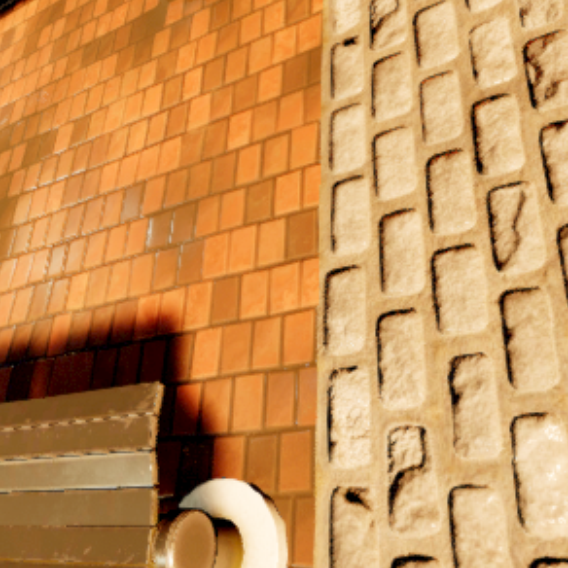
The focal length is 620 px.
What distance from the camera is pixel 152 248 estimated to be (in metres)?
2.66

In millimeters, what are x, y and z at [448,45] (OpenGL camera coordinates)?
(589, 858, -2190)

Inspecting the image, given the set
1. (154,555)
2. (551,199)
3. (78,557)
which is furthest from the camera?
(551,199)

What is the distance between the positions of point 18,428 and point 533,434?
1370 millimetres

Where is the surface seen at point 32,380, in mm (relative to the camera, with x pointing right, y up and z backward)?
(-1099, -413, -2744)

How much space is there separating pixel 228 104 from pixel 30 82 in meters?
1.80

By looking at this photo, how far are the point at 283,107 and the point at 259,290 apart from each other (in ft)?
2.68

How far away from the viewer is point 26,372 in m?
2.79

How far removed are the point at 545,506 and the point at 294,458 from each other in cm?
73

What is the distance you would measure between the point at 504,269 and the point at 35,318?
2.12 meters

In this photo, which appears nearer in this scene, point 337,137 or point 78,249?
point 337,137

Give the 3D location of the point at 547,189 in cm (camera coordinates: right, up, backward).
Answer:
(77, 28, -180)

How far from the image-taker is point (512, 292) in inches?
68.5

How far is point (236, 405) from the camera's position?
2118 millimetres

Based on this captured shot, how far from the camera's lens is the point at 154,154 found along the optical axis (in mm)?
2892

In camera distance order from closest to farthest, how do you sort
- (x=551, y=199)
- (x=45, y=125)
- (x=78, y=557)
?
(x=78, y=557) → (x=551, y=199) → (x=45, y=125)

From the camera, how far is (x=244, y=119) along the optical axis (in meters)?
2.65

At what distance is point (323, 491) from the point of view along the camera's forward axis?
182cm

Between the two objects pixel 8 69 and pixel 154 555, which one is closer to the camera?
pixel 154 555

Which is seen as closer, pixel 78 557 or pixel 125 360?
pixel 78 557

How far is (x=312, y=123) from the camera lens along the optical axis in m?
2.43

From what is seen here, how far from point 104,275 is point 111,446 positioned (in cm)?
135

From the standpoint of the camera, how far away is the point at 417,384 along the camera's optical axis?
5.87 feet
